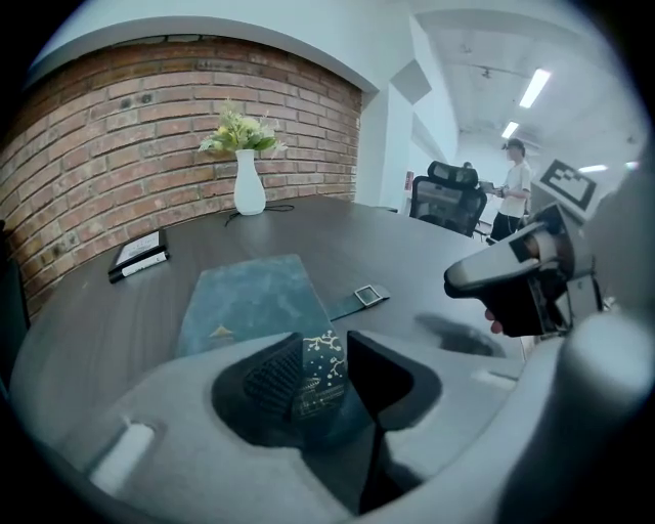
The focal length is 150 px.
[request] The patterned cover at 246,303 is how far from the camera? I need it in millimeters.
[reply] It's about 148 mm away.
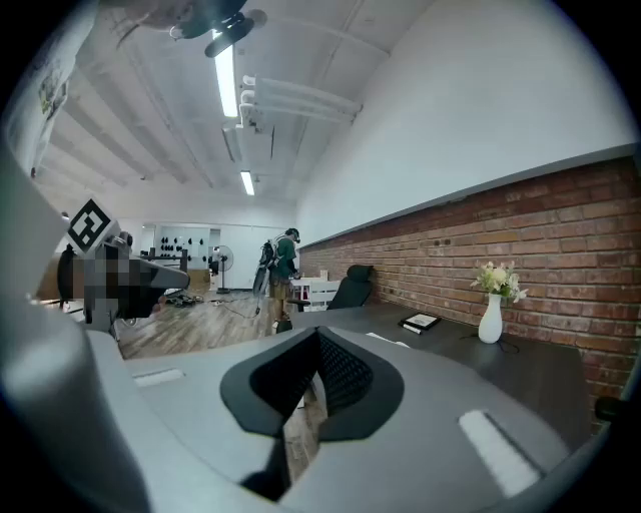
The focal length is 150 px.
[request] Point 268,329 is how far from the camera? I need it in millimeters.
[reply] It's about 2213 mm away.
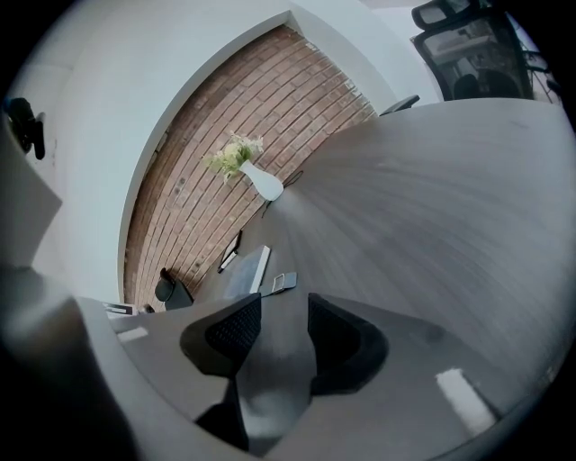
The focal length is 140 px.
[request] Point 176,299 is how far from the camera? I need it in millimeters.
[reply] It's about 761 mm away.
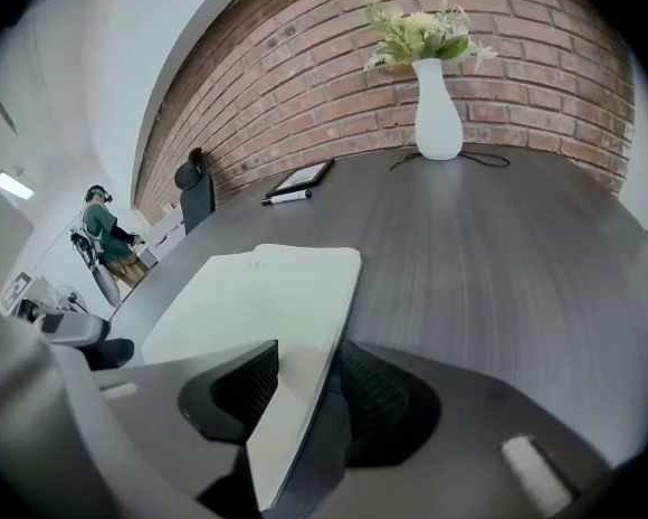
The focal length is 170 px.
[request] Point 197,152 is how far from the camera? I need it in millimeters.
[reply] It's about 621 mm away.
